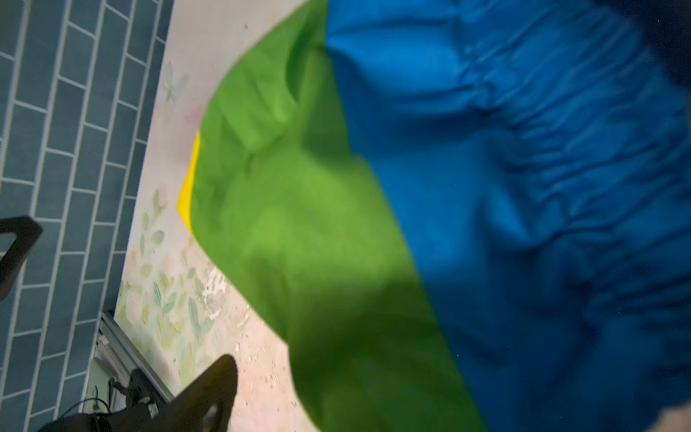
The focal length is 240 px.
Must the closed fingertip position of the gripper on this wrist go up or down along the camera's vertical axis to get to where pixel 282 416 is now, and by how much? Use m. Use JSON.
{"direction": "down", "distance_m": 0.168}

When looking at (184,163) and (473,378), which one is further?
(184,163)

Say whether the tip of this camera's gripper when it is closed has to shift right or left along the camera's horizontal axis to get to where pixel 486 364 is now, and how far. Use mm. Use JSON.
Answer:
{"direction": "right", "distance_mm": 87}

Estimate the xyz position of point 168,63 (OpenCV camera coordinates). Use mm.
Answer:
(-380, -311, 502)

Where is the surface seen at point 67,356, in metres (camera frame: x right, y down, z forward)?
(-0.630, 0.276, 0.536)

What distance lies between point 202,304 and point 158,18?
0.58 m

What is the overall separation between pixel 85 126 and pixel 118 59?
142 mm

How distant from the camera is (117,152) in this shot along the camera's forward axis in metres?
0.52

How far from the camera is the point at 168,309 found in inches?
17.15

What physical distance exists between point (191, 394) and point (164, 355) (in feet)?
1.61

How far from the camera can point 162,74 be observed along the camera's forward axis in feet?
1.68

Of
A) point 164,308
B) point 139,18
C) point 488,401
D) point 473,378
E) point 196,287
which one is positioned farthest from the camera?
point 139,18

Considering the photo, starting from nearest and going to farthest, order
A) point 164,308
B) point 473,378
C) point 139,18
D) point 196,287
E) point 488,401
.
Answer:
point 488,401
point 473,378
point 196,287
point 164,308
point 139,18

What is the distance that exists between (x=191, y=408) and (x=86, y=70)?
0.68 metres

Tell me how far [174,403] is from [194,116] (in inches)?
19.59

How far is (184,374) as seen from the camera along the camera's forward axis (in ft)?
1.30

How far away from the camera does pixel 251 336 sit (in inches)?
12.92

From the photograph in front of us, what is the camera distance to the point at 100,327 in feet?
1.85

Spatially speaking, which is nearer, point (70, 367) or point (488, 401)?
point (488, 401)

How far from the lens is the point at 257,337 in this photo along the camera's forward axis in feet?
1.05

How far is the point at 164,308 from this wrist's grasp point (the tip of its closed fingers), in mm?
496

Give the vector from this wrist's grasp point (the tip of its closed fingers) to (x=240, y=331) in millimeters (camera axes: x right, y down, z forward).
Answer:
(-153, 91, 244)

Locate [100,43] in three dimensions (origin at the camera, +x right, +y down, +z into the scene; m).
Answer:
(-0.480, -0.322, 0.464)

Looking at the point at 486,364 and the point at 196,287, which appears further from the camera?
the point at 196,287

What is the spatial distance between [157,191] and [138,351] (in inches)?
11.78

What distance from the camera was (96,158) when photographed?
498mm

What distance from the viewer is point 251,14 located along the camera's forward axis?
381mm
